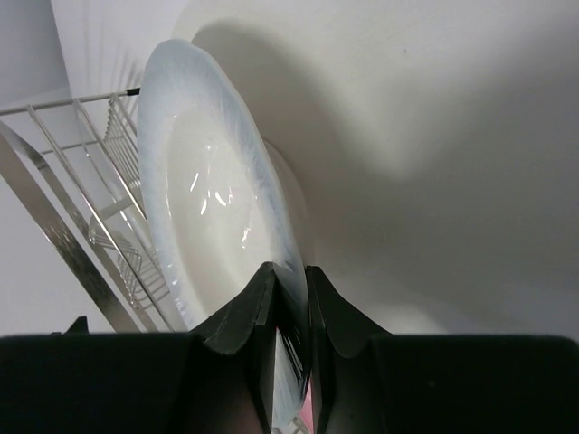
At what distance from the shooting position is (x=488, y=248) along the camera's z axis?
0.339 ft

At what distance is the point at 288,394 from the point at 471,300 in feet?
0.236

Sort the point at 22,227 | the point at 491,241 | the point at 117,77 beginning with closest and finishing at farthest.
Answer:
the point at 491,241 < the point at 117,77 < the point at 22,227

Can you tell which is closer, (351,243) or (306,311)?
(306,311)

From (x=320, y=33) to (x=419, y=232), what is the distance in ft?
0.242

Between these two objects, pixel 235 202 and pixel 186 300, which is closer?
pixel 235 202

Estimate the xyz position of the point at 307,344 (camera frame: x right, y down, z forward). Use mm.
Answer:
(4, 39, 114)

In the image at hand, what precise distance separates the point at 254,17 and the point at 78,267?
8.38 inches

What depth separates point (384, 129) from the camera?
11.3 cm

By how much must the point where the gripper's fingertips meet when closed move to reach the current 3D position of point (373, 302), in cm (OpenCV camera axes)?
(4.0, 1.8, 2.4)

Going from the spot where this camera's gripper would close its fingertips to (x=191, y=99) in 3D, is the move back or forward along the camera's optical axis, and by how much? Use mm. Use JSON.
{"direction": "forward", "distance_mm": 19}

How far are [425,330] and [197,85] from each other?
5.68 inches

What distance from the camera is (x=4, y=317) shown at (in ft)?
2.912

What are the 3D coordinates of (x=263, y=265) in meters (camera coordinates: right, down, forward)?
(-0.013, 0.017, 0.141)

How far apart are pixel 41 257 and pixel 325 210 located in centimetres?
101.6

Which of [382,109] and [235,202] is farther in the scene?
[235,202]

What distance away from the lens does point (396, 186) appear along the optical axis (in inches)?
4.76

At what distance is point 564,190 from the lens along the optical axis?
0.079 m

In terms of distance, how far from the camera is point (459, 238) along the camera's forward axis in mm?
110

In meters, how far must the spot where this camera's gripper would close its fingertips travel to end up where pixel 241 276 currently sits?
0.061

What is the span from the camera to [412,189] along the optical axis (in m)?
0.116

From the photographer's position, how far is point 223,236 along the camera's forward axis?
206 mm

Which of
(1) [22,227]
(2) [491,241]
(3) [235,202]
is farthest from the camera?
(1) [22,227]

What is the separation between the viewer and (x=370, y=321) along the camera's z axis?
87 mm

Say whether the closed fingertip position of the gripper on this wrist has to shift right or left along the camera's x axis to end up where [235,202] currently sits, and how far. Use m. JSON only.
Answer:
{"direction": "left", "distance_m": 0.029}

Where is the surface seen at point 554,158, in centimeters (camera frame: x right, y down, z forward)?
(5.7, -1.4, 7.7)

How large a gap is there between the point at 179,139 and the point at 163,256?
0.276 feet
